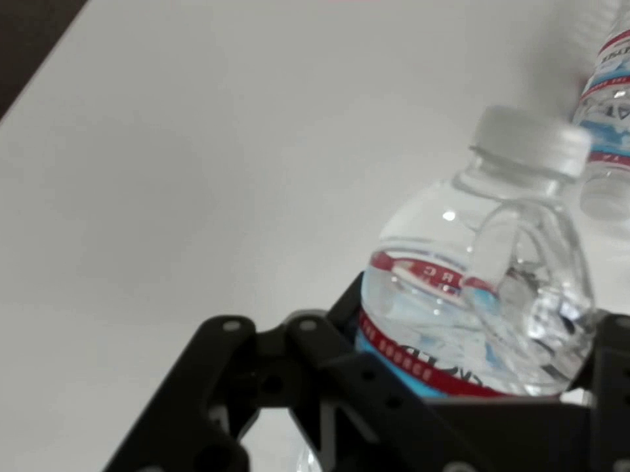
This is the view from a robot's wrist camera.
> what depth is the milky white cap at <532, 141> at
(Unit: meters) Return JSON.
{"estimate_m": 0.129}
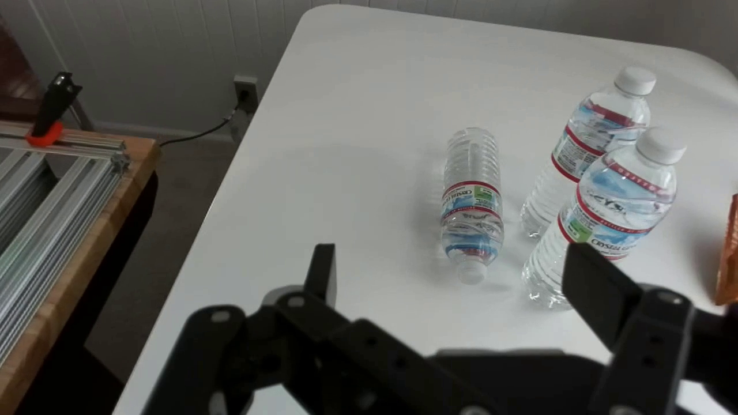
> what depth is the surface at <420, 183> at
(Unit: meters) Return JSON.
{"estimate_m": 0.516}
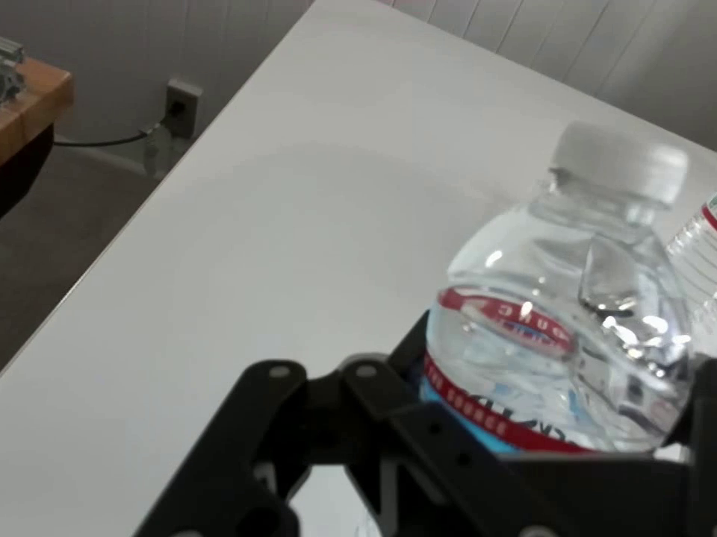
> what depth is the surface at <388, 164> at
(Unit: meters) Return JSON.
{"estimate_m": 0.470}
